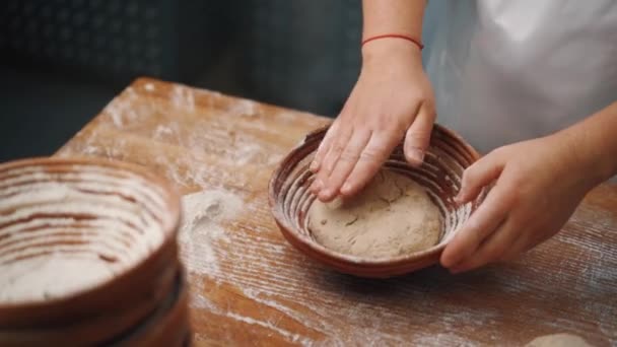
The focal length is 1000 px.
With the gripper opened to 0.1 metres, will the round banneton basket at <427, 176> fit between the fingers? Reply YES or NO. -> NO.
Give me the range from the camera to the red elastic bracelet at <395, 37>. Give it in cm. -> Depth: 104 centimetres.
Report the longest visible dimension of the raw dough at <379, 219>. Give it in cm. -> I'd guess 13 centimetres.
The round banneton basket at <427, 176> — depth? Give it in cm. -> Maybe 101 centimetres.
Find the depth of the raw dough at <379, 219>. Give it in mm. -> Looks like 959 millimetres.
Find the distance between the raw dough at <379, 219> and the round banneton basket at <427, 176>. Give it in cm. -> Estimated: 9 centimetres.
